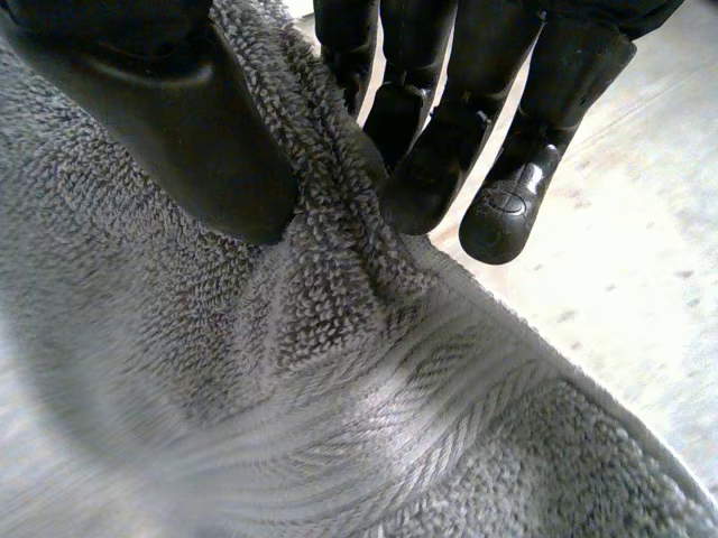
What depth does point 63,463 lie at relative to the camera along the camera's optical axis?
0.510 metres

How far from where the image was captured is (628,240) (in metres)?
0.704

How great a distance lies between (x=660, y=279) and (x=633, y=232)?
0.085 meters

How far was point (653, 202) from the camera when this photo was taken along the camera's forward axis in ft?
2.406

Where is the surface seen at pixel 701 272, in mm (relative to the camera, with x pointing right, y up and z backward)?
(539, -12, -680)

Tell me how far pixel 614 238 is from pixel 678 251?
0.328 feet

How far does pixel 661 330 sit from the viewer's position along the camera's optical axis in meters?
0.640

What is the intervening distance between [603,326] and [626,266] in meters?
0.114

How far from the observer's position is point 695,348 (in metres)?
0.627

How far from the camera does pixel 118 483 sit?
1.656ft

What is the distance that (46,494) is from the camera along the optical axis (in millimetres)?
494

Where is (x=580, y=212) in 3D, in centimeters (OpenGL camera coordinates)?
(37.2, 8.7, -72.6)

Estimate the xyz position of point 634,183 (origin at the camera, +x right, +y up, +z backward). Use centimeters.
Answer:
(47.8, 14.1, -75.0)

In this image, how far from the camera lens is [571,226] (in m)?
0.715

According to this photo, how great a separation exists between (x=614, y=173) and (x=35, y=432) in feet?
3.068

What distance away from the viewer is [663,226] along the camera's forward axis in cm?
71.4
